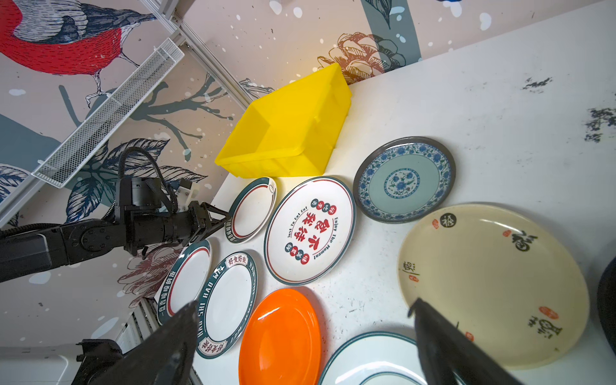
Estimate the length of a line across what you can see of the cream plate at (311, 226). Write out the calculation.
Actual size ≈ 19.9 cm
Edge pixels: (281, 282), (338, 180)
Size in pixels = √((338 - 281)² + (282 - 180)²) = 117 px
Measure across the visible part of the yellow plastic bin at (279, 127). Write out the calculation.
Actual size ≈ 37.9 cm
Edge pixels: (223, 167), (348, 109)
Size in pixels = √((348 - 223)² + (167 - 109)²) = 138 px
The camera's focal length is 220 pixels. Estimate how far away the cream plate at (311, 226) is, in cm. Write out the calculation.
Distance from the camera = focal length × actual size / size in pixels = 220 × 19.9 / 117 = 37.4 cm
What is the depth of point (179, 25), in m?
0.686
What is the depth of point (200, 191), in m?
0.788
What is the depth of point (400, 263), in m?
0.270
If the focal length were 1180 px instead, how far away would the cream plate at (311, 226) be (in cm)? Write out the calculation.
Distance from the camera = focal length × actual size / size in pixels = 1180 × 19.9 / 117 = 200.7 cm
